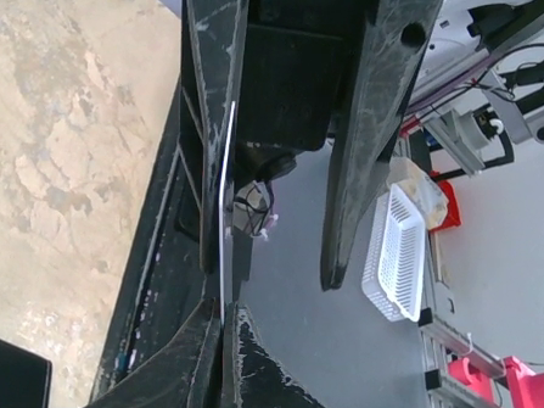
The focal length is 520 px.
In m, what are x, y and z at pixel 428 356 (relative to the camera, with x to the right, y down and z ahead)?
(0.261, 0.254, 0.870)

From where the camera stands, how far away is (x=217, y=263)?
6.08 inches

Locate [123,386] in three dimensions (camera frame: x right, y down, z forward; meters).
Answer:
(-0.024, 0.030, 0.083)

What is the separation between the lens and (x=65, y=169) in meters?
0.504

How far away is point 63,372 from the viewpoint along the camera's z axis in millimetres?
412

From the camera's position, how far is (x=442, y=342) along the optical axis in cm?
92.3

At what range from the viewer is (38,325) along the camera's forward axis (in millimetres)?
413

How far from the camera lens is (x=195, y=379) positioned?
8.7 centimetres

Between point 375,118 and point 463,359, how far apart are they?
33.89 inches

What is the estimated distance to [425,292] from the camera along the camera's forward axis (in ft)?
3.022

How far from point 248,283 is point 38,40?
0.354 m

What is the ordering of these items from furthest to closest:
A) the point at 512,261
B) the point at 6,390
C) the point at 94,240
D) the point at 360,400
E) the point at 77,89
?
the point at 512,261 → the point at 360,400 → the point at 77,89 → the point at 94,240 → the point at 6,390

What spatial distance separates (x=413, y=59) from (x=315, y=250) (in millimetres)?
604

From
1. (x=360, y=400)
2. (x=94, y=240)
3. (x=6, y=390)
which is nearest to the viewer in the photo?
(x=6, y=390)

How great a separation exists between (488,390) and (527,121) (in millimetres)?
486

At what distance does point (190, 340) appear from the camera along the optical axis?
0.345ft

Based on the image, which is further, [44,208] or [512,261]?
[512,261]

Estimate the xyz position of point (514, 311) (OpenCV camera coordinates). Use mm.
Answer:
(1169, 520, 2547)

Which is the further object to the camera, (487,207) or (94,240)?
(487,207)

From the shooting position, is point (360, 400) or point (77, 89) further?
point (360, 400)

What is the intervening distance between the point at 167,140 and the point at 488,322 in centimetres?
239.2

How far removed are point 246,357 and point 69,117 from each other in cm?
50.1

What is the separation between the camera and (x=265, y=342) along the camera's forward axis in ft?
1.945
